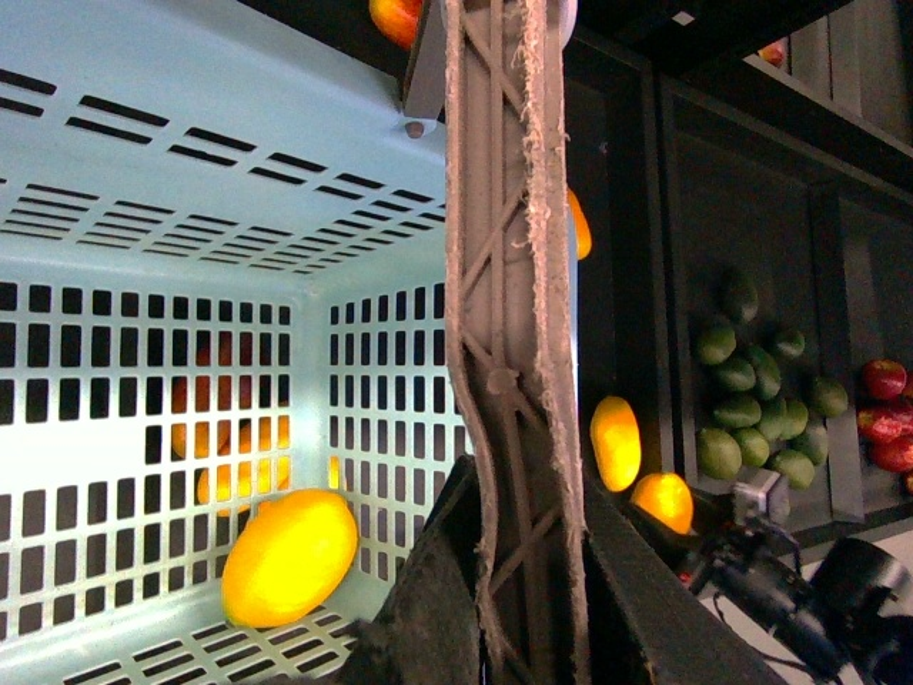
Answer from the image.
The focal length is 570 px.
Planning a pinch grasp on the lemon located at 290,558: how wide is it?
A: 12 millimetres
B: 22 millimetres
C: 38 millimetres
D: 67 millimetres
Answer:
D
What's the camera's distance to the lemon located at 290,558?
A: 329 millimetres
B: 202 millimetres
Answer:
A
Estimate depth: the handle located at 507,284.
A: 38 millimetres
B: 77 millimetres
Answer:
B
